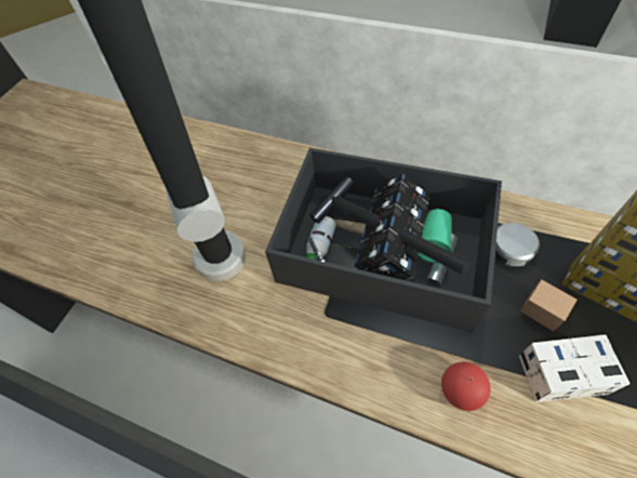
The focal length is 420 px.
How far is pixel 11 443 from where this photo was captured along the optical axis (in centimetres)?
147.2

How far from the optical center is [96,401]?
1.531 metres

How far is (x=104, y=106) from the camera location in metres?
1.187

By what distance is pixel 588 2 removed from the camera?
2.257 meters

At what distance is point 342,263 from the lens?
2.786 feet

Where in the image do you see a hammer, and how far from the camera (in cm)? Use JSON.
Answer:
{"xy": [375, 220], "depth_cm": 77.7}

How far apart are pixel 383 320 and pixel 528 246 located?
1.028ft

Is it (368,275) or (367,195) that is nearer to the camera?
(368,275)

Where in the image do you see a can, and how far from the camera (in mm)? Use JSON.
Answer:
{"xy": [516, 244], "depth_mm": 819}

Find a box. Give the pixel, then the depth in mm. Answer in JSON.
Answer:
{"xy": [572, 368], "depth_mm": 661}

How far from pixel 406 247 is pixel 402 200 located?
0.092 m

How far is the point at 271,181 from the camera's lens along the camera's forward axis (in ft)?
3.267

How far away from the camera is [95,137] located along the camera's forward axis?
1118 mm

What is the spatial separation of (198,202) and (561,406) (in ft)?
2.213

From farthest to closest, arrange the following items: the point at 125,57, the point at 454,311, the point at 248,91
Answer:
the point at 248,91 > the point at 454,311 > the point at 125,57

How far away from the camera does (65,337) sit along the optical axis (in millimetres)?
1672

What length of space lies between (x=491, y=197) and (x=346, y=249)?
0.983 feet

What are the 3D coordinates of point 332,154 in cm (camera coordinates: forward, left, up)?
(86.3, -2.9, 17.3)

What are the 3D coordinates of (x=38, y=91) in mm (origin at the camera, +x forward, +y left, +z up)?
(1246, 833, 439)
